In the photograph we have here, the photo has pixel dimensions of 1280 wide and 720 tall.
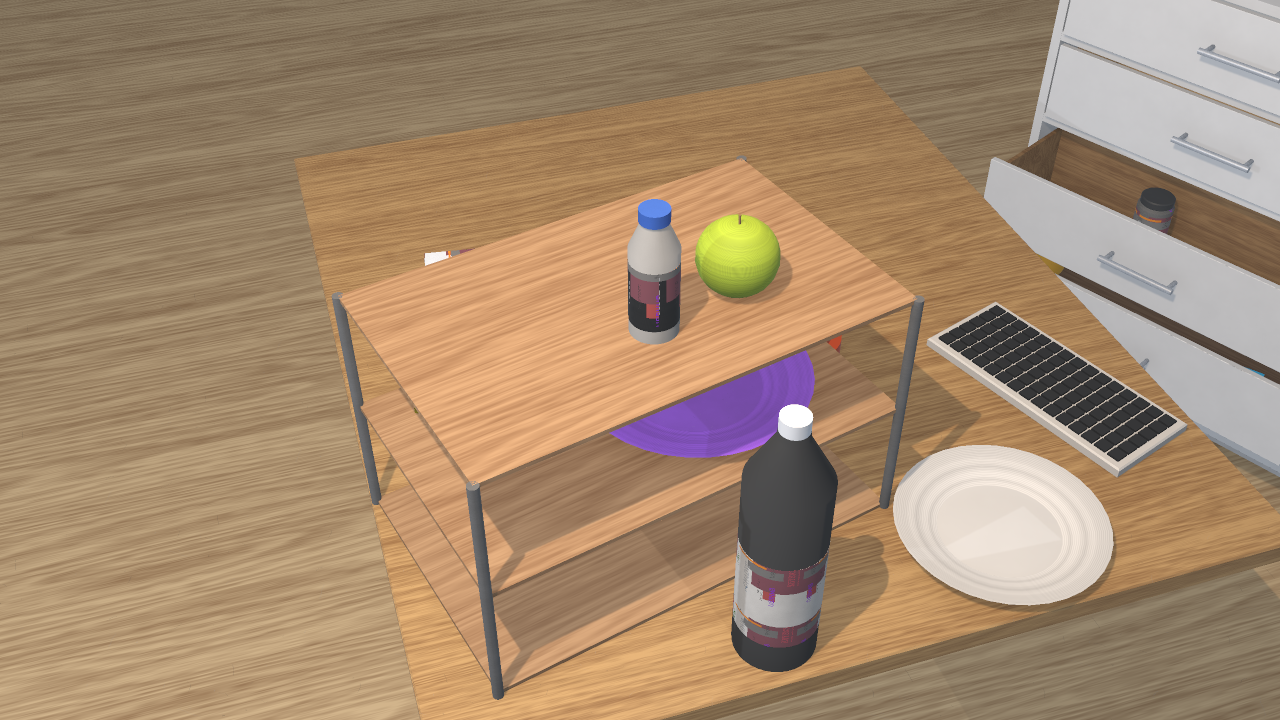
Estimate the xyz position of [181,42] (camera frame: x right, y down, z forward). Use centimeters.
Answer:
(-134.8, -93.4, 386.9)

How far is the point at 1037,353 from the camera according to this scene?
1.672 meters

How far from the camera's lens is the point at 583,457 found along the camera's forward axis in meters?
1.342

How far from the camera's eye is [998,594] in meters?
1.377

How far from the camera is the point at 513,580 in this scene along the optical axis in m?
1.220

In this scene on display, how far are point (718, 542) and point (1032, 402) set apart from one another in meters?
0.448

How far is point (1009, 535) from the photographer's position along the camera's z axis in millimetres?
1455

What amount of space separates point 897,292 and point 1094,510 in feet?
1.232

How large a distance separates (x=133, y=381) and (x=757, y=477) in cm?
192.6

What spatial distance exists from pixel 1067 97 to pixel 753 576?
5.076 feet

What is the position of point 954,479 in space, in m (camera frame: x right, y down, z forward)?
(0.362, 0.138, 1.514)

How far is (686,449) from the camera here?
4.356 ft

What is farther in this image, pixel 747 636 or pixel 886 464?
pixel 886 464

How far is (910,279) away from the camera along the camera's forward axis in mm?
1819

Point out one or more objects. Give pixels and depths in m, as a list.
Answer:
- bottle (783, 546): 1.200 m
- plate (1003, 525): 1.467 m

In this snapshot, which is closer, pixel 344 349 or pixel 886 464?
pixel 344 349

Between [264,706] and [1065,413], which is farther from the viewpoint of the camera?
[264,706]

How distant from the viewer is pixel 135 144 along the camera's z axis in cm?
343.5
